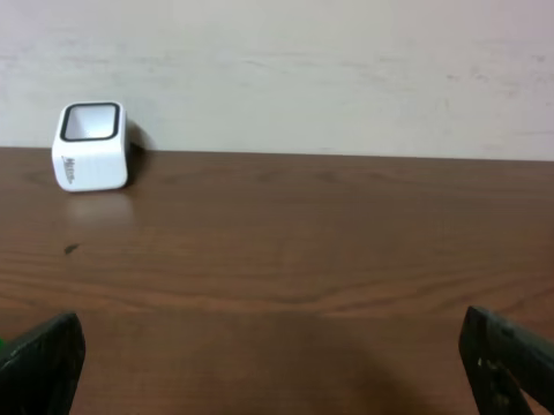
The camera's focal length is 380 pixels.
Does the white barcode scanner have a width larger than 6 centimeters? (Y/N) Y
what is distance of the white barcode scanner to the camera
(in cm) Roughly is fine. About 48 centimeters.
